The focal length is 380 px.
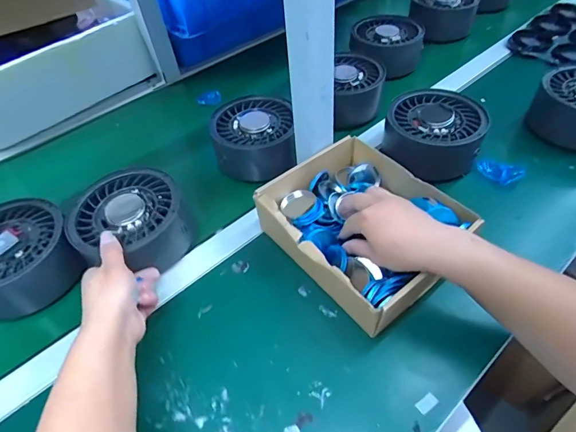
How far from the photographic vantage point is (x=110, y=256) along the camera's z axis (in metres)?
0.413

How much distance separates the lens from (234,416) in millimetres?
375

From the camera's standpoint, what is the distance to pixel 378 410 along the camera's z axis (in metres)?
0.369

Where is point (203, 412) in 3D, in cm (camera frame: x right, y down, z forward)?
(-8.4, 19.4, 37.9)

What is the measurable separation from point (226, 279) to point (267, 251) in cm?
6.4

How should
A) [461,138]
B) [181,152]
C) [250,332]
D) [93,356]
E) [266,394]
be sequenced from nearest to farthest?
[93,356] → [266,394] → [250,332] → [461,138] → [181,152]

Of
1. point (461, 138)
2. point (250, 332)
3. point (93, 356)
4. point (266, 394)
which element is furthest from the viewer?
point (461, 138)

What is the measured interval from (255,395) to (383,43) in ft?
2.180

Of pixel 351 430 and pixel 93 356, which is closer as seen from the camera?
pixel 93 356

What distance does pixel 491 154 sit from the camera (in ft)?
2.078

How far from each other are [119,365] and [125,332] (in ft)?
0.105

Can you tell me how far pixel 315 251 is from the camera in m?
0.430

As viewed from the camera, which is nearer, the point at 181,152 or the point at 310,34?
the point at 310,34

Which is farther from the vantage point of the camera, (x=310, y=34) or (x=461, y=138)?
(x=461, y=138)

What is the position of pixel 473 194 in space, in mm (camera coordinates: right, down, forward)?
(280, -32, 579)

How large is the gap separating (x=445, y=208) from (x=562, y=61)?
547 mm

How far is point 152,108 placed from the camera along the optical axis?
0.818 meters

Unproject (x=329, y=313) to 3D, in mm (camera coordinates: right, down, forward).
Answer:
(48, 111, 438)

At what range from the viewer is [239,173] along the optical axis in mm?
603

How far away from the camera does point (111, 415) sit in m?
0.302

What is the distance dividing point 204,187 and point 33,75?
1.294ft

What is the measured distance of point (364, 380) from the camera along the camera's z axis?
388mm

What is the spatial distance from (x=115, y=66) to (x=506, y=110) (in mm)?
738
